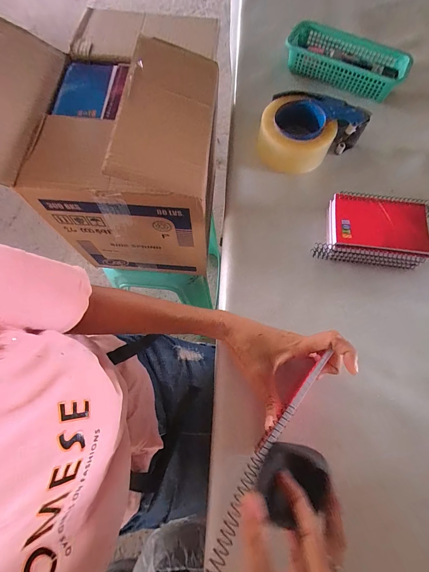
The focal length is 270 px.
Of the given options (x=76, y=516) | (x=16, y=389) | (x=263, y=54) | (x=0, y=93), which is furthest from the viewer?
(x=263, y=54)

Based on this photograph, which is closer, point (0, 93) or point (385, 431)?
point (385, 431)

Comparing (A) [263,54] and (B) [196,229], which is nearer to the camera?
(B) [196,229]

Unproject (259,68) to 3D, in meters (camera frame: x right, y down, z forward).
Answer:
(0.087, -0.422, 0.526)

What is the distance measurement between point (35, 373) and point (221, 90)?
158.3cm

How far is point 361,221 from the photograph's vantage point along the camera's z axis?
38.1 cm

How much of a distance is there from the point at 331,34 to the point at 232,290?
48.8 cm

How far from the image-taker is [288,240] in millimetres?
412

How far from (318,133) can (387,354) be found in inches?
13.21

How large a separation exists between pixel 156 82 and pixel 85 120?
0.440 ft

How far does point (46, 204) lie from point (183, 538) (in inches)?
32.43

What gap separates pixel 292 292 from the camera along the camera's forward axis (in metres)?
0.39

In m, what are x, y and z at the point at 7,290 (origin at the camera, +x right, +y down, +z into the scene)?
(-0.169, 0.004, 0.222)

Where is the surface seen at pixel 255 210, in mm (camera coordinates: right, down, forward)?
(64, -118, 424)

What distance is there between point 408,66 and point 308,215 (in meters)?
0.34

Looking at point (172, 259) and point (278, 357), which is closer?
point (278, 357)

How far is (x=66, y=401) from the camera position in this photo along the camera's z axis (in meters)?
0.22

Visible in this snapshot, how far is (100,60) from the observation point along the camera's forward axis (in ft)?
1.51

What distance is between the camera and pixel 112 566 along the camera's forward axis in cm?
87.4

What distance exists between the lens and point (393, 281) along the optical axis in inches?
15.45

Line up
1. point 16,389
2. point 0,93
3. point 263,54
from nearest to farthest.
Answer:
point 16,389
point 0,93
point 263,54

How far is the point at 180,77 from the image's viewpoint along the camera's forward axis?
1.521ft

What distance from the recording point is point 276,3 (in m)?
0.53
